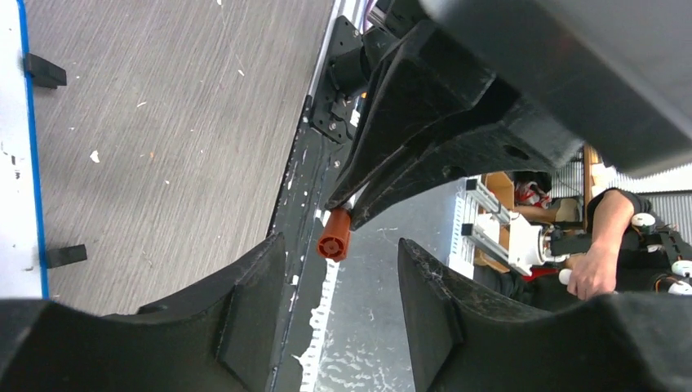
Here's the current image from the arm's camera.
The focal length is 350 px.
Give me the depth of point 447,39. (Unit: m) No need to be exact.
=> About 0.08 m from the camera.
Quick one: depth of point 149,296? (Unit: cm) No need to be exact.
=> I'd estimate 33 cm.
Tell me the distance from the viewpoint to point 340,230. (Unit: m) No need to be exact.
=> The camera is 0.15 m from point 340,230.
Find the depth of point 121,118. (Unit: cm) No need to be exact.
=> Looks like 32 cm.
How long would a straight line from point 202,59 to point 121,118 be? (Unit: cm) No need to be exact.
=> Estimated: 11 cm.
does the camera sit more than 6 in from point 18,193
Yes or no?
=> Yes.
